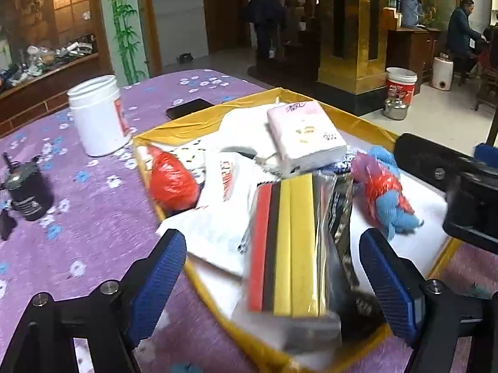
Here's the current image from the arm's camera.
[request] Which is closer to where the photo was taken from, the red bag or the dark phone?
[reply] the red bag
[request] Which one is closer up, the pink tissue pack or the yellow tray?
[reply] the yellow tray
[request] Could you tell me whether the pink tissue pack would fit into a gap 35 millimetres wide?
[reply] no
